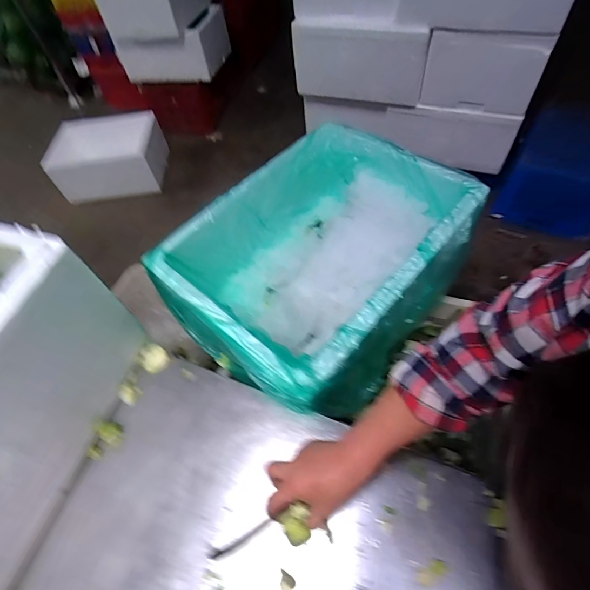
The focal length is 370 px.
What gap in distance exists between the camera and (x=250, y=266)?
0.91m

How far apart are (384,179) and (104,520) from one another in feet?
2.71

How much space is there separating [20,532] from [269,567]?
13.13 inches

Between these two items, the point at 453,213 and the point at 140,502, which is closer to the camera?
the point at 140,502

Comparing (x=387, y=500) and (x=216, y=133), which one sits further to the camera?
(x=216, y=133)

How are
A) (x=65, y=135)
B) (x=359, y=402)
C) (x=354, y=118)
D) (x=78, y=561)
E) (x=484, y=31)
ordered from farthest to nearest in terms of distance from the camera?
(x=65, y=135) > (x=354, y=118) > (x=484, y=31) > (x=359, y=402) > (x=78, y=561)

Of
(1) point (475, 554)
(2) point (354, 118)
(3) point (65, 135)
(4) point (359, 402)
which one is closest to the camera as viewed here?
(1) point (475, 554)

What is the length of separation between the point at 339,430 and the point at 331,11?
68.65 inches

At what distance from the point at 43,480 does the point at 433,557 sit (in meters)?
0.52

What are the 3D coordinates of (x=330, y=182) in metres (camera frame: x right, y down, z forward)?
(0.091, -0.291, 0.953)

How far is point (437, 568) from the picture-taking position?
0.44m

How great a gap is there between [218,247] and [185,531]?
0.53 m

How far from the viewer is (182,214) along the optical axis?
2007 mm

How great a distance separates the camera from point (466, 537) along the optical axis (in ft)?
1.50

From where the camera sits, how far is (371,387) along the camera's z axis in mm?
687

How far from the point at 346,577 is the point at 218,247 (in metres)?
0.62

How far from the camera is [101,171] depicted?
206.9 cm

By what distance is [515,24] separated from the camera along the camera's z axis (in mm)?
1385

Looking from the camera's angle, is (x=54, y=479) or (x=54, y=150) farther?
(x=54, y=150)

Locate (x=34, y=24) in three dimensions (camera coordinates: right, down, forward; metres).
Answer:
(-1.462, -1.516, 2.072)

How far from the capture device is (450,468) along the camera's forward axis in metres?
0.50

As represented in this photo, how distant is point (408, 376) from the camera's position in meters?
0.40

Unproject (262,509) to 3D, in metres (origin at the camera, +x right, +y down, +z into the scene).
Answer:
(-0.043, 0.289, 0.498)
